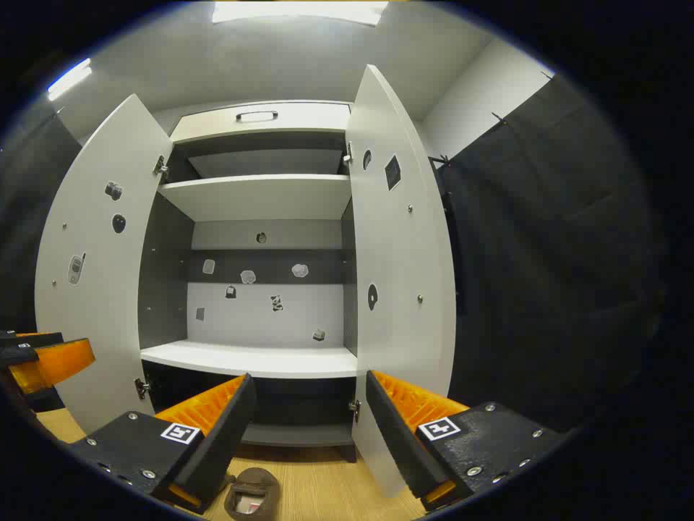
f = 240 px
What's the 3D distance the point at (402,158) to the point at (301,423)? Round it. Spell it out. Twenty-five inches
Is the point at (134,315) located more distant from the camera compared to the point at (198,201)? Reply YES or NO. NO
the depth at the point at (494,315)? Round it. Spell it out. Thirty-one inches
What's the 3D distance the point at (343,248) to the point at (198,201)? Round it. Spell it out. Eighteen inches
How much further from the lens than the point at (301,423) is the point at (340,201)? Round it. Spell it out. Eight inches
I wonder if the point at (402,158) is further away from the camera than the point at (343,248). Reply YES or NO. NO
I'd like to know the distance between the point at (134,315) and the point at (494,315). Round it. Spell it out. Forty-five inches
